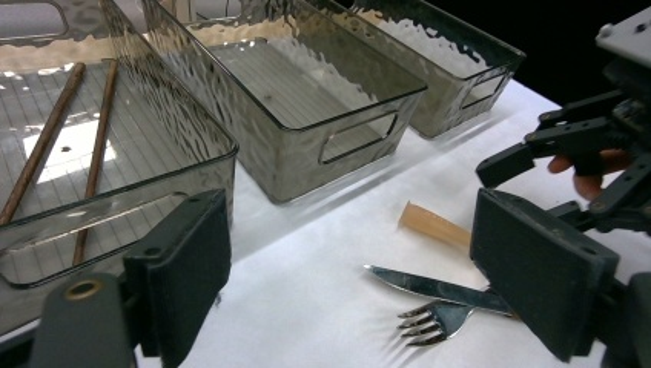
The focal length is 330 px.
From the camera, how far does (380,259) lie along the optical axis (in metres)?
0.250

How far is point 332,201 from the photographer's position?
0.922 feet

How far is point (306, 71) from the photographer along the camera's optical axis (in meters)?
0.411

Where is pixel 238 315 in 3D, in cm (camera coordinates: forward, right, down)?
(20.3, -5.3, 8.0)

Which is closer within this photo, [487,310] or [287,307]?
[287,307]

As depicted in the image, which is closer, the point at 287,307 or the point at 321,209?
the point at 287,307

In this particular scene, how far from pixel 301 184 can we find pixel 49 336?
21.7 cm

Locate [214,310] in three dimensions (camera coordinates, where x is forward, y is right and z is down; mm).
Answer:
(202, -68, 77)

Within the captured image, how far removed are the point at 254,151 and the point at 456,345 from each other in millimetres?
197

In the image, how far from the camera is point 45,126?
0.864 ft

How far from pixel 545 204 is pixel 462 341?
0.195 metres

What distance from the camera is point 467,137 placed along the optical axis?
15.39 inches

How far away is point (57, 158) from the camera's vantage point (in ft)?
0.822

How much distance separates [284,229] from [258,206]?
2.9 centimetres

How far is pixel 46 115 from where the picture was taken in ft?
0.916

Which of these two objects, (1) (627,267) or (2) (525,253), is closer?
(2) (525,253)

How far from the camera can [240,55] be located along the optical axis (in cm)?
41.3
